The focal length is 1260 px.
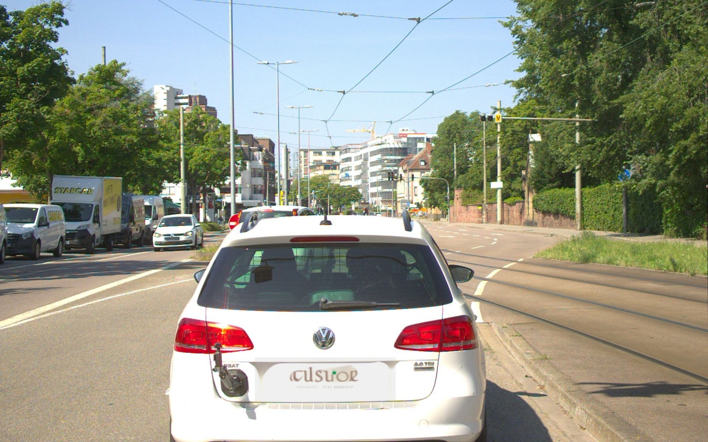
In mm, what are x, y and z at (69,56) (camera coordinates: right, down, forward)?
(-10878, -6131, 48619)

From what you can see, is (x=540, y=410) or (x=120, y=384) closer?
(x=540, y=410)

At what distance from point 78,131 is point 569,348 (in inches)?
1895

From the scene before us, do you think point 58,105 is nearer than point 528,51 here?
Yes

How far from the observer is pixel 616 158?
5200cm

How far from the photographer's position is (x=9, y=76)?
47.6 metres

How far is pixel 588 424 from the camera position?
341 inches

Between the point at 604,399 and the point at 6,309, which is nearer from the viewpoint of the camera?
the point at 604,399

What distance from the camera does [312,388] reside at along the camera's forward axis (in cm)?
598

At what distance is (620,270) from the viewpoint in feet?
94.5

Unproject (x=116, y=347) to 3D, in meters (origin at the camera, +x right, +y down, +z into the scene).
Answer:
(-2.61, 1.45, 13.99)

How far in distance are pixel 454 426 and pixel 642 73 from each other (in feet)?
150

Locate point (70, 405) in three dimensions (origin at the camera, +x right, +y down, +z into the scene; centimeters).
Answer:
(-219, 147, 987)

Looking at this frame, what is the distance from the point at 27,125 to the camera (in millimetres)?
46618

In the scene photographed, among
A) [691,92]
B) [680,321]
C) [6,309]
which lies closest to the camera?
[680,321]

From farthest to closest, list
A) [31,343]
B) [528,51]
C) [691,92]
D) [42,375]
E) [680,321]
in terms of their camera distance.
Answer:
[528,51] > [691,92] > [680,321] > [31,343] > [42,375]

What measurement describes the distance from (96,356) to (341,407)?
7.78 meters

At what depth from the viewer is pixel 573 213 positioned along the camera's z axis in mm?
79800

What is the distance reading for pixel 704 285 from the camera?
77.5 ft

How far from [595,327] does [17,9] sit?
124 ft

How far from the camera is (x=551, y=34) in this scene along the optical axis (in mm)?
51328

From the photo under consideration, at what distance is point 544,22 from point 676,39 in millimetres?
6140

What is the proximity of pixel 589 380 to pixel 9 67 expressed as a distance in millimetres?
40581
